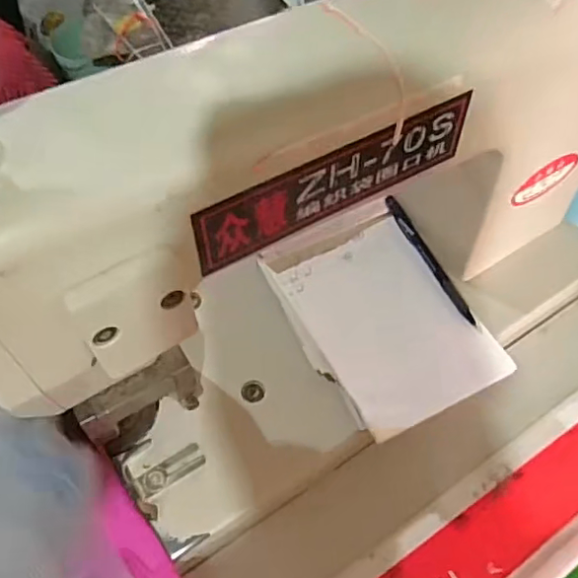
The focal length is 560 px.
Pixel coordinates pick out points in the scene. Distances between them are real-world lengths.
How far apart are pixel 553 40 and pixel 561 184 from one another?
0.152 metres

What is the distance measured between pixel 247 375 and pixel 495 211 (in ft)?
0.734

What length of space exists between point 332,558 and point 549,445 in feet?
0.634

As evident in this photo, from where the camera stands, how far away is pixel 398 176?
31.5cm

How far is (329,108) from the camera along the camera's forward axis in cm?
25.3

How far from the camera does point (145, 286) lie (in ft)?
0.813

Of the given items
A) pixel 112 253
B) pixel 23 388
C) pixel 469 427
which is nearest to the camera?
pixel 112 253

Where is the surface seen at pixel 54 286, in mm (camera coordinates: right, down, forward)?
(-96, -1, 231)

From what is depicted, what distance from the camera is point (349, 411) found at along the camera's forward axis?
1.353ft

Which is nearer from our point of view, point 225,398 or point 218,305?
point 225,398

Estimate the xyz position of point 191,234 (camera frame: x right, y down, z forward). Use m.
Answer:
(-0.043, -0.024, 0.252)

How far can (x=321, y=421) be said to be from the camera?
16.20 inches

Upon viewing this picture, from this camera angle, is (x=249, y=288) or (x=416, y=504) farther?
(x=249, y=288)

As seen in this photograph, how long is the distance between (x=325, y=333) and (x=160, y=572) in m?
0.202

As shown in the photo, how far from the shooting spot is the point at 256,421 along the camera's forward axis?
41.4cm

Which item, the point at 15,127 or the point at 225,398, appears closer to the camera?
the point at 15,127

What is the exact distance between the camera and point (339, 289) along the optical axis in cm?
46.8

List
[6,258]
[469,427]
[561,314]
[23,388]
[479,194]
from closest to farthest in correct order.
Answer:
1. [6,258]
2. [23,388]
3. [479,194]
4. [469,427]
5. [561,314]

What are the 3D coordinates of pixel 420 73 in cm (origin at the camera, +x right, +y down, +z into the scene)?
(6.3, -10.3, 27.0)

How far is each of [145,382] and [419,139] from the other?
0.707ft

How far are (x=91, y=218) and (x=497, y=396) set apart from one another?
37.6cm

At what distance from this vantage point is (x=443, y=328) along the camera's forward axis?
44.5cm

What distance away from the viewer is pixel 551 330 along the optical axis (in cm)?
50.9
